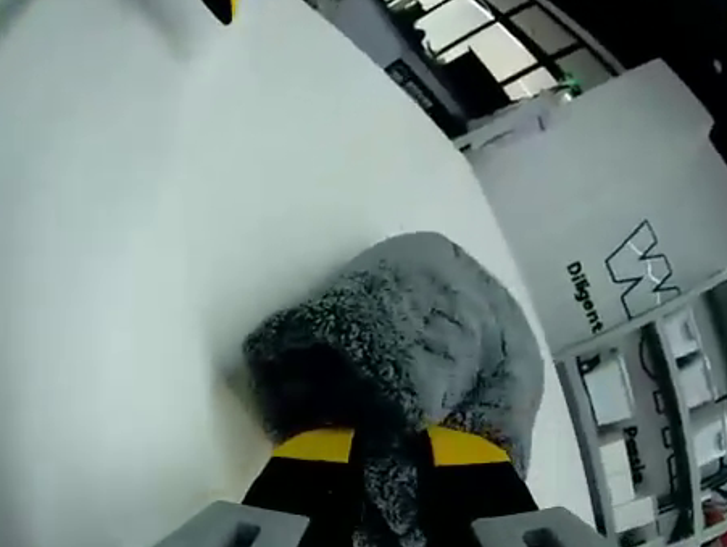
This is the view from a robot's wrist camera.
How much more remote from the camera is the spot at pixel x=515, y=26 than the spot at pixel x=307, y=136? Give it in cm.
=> 264.9 centimeters.
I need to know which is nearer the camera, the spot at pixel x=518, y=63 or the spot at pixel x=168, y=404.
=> The spot at pixel x=168, y=404.
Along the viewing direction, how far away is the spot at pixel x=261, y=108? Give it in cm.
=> 21.9 centimeters.
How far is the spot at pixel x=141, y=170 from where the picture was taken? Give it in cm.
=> 12.4 centimeters.
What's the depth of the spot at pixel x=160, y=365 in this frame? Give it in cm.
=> 10.2 centimeters.
